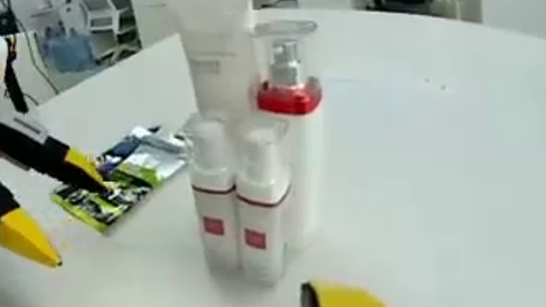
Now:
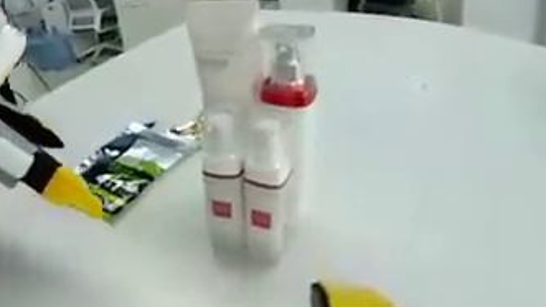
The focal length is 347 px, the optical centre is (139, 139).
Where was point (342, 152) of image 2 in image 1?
[355, 160]
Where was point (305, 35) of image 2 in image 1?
[307, 32]
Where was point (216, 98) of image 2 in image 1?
[210, 103]
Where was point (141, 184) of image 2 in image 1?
[139, 192]
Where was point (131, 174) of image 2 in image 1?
[129, 182]
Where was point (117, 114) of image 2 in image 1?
[122, 118]
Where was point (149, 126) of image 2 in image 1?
[153, 130]
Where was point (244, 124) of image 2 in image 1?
[237, 134]
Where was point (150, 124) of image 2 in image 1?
[155, 129]
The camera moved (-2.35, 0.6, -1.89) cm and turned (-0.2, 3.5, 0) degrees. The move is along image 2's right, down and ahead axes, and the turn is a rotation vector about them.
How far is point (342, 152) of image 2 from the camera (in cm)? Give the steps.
Same point in image 1: (355, 160)
Lens distortion: too large to triangulate
Depth by eye ~ 34.0 cm
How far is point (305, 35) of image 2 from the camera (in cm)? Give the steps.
Same point in image 1: (307, 32)
Lens distortion: too large to triangulate
Depth by eye ~ 19.8 cm
